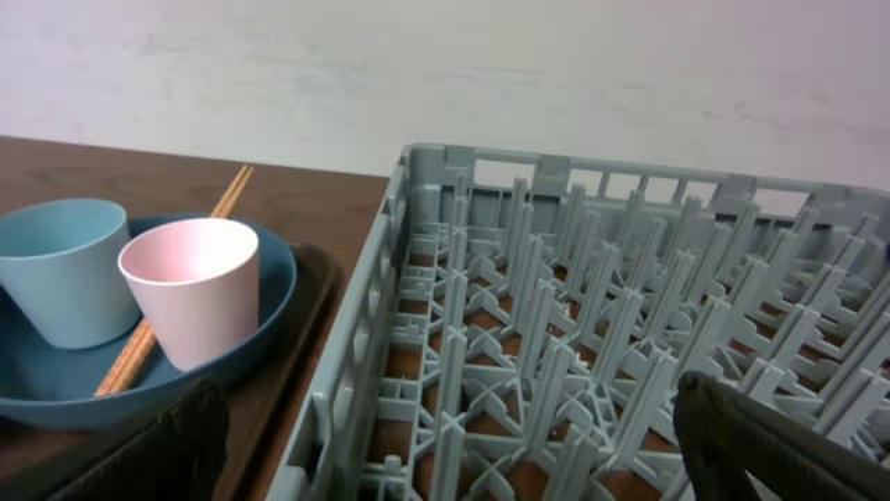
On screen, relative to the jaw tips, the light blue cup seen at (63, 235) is higher.
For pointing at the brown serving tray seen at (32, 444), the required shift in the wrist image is down.
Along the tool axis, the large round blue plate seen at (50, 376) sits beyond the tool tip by 15.3 cm.
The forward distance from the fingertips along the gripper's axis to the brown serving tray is 10.9 cm.
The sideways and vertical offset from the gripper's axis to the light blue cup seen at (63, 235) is 25.8 cm to the left and 4.7 cm down.
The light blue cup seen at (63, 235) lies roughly 33.3 cm from the fingertips.
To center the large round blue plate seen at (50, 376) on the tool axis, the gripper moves 25.1 cm to the left and 12.2 cm down.
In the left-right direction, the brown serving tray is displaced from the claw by 22.9 cm to the left.
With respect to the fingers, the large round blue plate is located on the left.
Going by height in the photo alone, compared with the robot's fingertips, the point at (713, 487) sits lower.
